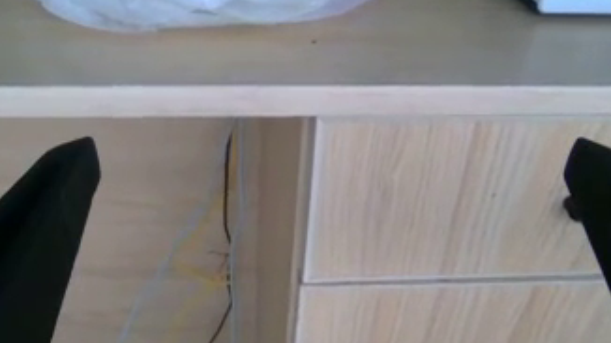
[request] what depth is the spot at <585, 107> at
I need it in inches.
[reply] approx. 13.1 inches
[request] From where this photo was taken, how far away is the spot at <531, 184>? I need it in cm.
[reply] approx. 37.2 centimetres
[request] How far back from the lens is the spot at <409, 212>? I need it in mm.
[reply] approx. 376 millimetres
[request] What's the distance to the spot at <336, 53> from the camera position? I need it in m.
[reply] approx. 0.347 metres
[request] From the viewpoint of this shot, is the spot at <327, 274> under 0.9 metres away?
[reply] yes
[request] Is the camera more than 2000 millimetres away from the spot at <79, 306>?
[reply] no
